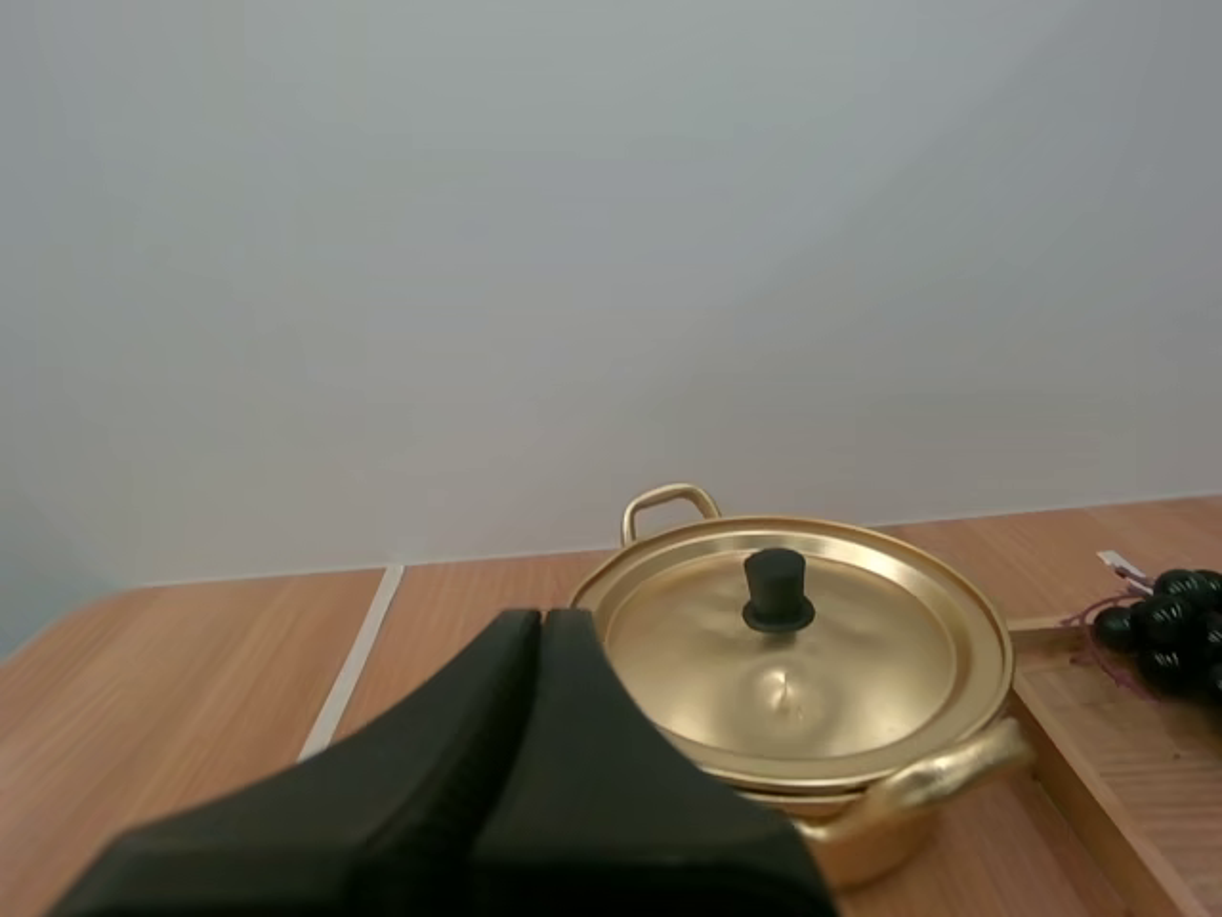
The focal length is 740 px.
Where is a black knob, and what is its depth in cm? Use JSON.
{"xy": [778, 610], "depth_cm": 28.4}
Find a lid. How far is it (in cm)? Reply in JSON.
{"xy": [808, 654], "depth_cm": 27.1}
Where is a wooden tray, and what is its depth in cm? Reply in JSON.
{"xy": [1131, 763], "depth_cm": 29.5}
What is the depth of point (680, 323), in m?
0.45
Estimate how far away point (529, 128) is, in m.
0.40
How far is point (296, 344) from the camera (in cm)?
44.9
